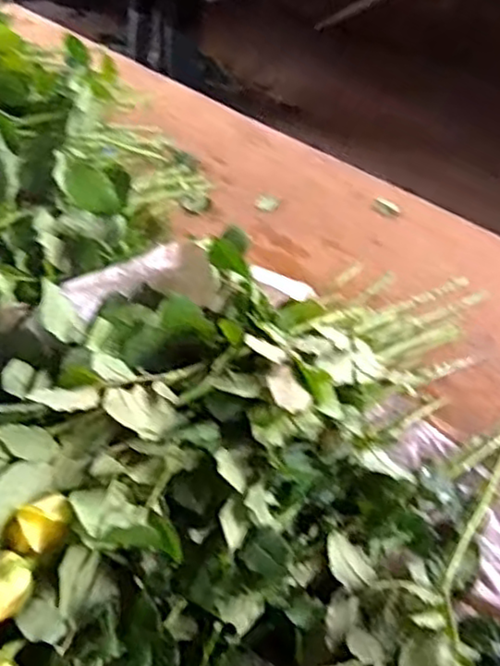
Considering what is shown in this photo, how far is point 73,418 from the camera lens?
535 mm

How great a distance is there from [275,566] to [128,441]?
17.3 centimetres

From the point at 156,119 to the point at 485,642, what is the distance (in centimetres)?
100.6

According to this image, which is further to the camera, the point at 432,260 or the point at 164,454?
the point at 432,260

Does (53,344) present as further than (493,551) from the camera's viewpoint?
No

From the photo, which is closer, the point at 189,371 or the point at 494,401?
the point at 189,371

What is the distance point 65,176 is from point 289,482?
37.2 centimetres

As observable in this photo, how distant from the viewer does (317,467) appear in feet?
2.048

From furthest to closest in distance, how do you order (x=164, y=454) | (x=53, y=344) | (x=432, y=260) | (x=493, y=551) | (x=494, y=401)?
(x=432, y=260) → (x=494, y=401) → (x=493, y=551) → (x=53, y=344) → (x=164, y=454)

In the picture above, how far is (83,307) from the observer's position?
659mm

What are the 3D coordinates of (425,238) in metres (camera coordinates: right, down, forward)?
(0.264, -0.140, 1.050)

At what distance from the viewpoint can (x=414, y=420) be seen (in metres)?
0.795

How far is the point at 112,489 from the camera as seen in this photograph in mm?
511

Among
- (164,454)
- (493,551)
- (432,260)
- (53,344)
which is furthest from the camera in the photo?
(432,260)

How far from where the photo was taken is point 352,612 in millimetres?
610

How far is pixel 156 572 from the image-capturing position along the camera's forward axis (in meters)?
0.526

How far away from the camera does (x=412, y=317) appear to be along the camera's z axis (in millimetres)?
796

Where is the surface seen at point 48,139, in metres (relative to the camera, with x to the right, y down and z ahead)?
(-0.217, -0.206, 0.726)

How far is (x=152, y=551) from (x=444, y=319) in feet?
1.516

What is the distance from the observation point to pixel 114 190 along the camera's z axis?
0.698 metres

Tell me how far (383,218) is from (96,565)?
76.7 centimetres

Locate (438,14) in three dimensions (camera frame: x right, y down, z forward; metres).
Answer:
(0.697, -1.182, 2.622)

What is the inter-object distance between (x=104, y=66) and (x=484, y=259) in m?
0.601
